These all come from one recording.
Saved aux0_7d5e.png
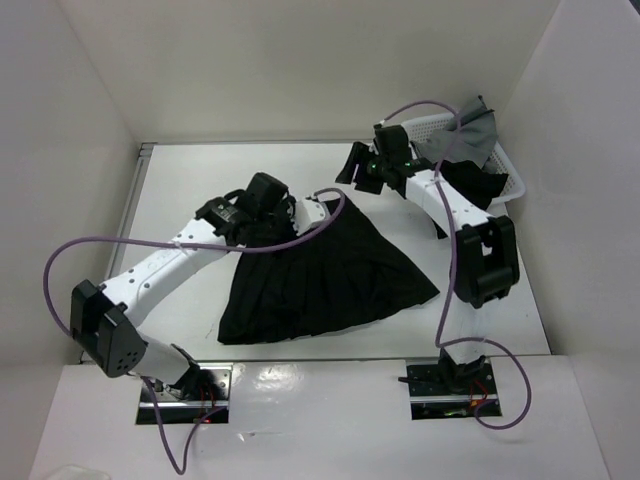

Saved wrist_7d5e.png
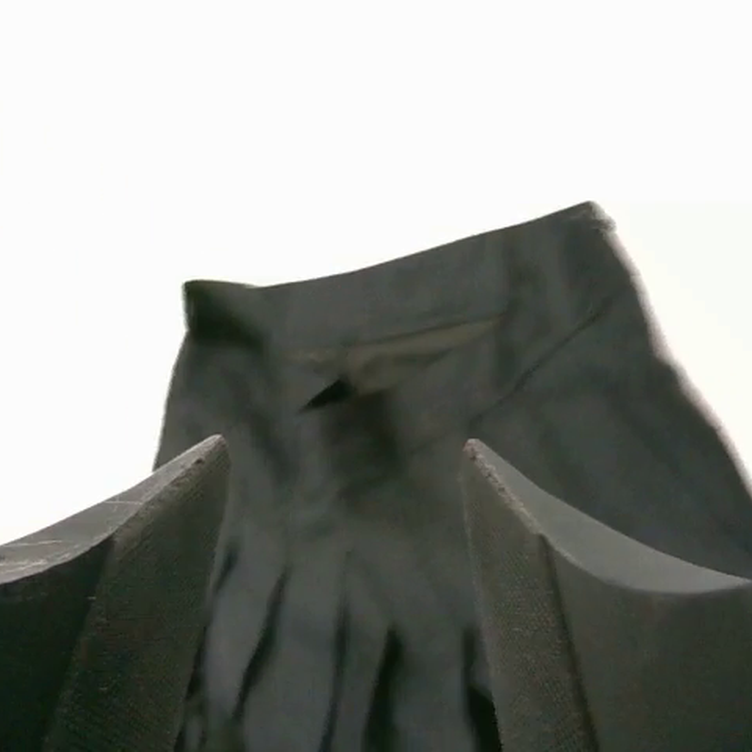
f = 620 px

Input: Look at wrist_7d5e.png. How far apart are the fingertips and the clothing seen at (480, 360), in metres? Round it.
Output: The gap is 0.16m.
